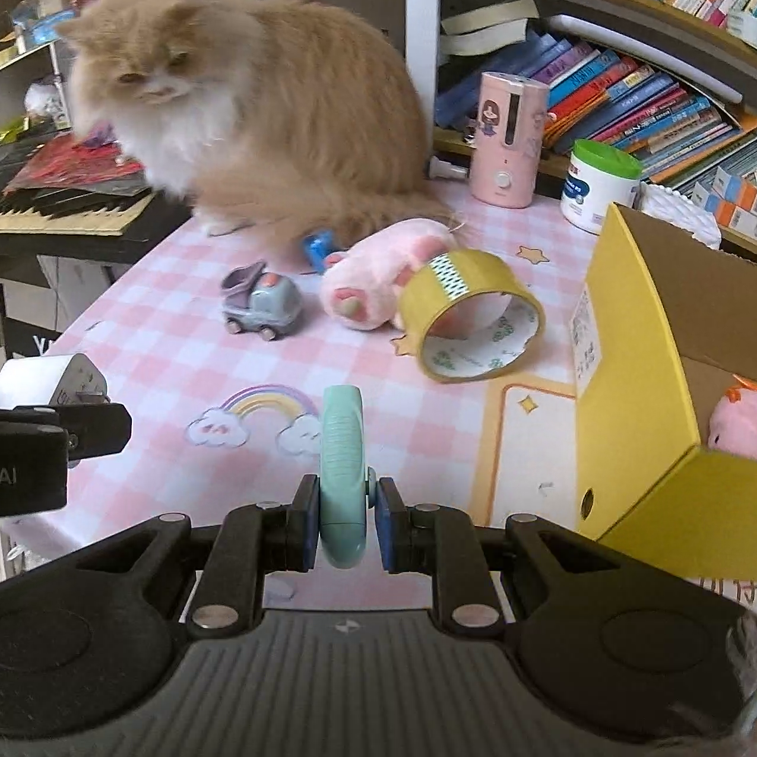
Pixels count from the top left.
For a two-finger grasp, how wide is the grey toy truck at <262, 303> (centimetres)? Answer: 6.1
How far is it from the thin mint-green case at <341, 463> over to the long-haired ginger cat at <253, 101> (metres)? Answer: 0.336
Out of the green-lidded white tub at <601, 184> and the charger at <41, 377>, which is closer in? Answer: charger
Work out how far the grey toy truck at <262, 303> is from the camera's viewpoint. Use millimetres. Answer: 317
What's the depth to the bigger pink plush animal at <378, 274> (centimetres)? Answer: 30.3
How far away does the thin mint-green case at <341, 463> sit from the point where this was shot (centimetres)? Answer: 13.4
